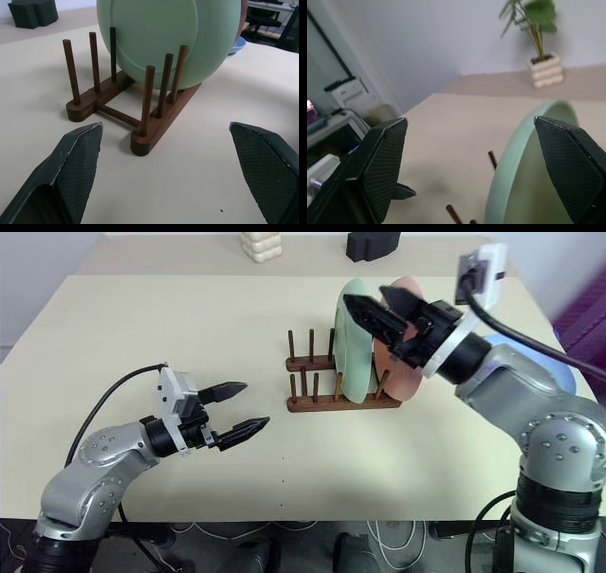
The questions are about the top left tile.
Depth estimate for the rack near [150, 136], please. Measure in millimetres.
196 millimetres.

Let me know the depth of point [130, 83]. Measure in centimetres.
30.9 centimetres.

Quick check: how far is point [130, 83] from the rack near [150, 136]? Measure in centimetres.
13.8 centimetres.

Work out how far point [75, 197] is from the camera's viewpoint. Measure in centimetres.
6.7 centimetres.

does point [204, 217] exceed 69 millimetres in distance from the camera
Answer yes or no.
Yes.

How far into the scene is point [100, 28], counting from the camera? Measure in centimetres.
26.1 centimetres.

